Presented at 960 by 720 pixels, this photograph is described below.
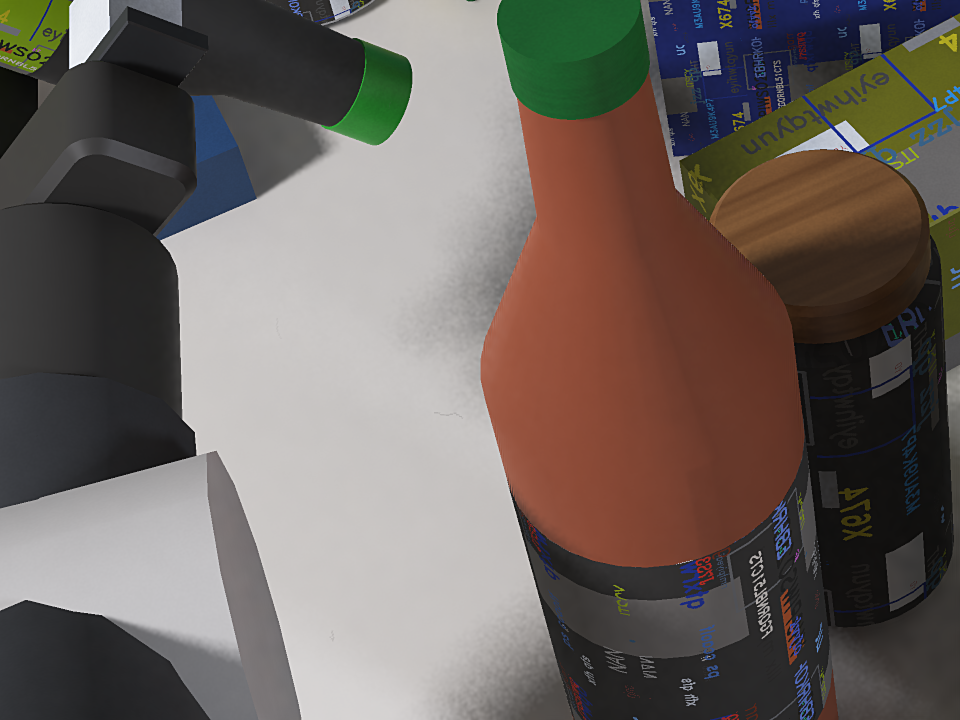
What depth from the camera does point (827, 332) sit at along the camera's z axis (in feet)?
2.197

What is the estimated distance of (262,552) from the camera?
0.837 m

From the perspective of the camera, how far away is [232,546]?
2.013 feet

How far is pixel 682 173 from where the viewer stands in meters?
0.813

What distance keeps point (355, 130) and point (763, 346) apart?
0.240 m

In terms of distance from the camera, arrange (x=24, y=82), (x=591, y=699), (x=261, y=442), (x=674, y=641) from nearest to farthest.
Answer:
(x=674, y=641) → (x=591, y=699) → (x=24, y=82) → (x=261, y=442)

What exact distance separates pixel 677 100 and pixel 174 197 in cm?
26.4

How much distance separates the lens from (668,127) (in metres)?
0.922

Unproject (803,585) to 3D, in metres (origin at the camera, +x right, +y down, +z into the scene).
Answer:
(0.084, 0.058, 0.669)

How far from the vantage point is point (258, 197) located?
3.068ft

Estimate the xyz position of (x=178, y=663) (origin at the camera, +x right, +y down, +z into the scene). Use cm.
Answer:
(-6.7, 6.7, 57.4)

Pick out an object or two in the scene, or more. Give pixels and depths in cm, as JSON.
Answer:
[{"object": "bottle", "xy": [648, 407], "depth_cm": 59.0}]

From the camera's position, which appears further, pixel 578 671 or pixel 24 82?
pixel 24 82

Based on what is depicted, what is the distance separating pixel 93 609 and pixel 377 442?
285 mm

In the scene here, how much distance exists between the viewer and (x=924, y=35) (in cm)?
82.5

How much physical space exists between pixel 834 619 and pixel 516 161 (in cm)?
23.2

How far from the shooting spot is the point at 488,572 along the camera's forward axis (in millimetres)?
817

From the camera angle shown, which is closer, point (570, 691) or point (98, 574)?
point (98, 574)
